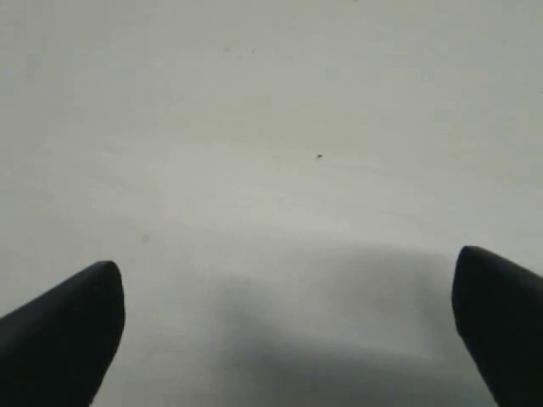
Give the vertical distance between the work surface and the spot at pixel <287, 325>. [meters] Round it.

0.00 meters

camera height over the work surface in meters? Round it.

0.17 meters

